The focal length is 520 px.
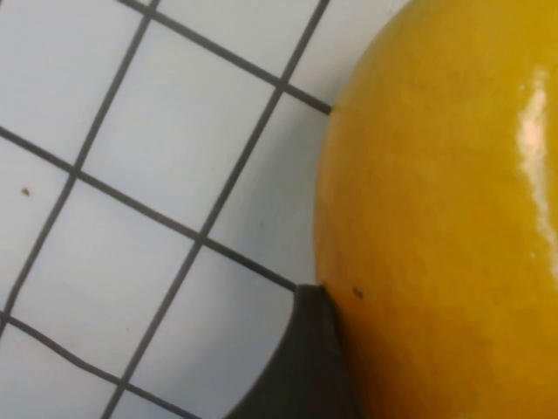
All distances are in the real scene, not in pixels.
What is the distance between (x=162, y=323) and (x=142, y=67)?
0.228 ft

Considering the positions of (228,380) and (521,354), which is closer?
(521,354)

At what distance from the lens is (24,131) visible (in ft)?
0.469

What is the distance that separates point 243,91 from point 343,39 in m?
0.028

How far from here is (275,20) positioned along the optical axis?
0.133 metres

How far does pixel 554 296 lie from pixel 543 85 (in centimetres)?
2.9

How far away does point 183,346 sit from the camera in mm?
148

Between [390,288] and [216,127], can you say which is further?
[216,127]

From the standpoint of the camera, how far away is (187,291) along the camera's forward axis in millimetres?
146

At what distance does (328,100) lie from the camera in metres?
0.135

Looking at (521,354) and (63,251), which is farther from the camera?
(63,251)

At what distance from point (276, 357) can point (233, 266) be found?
0.065 meters

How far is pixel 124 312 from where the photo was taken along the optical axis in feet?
0.485

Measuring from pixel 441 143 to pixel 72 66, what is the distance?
4.05 inches

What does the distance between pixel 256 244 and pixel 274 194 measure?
15mm

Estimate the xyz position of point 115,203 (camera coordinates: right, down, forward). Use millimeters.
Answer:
(-44, -4, 144)

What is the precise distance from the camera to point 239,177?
14.0 cm

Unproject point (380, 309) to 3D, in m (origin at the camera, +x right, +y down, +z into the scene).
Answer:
(0.017, 0.015, 0.085)

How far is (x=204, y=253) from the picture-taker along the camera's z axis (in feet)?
0.473

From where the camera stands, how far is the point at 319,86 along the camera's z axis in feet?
0.441

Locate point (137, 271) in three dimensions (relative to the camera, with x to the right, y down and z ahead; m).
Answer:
(-0.038, 0.015, 0.146)
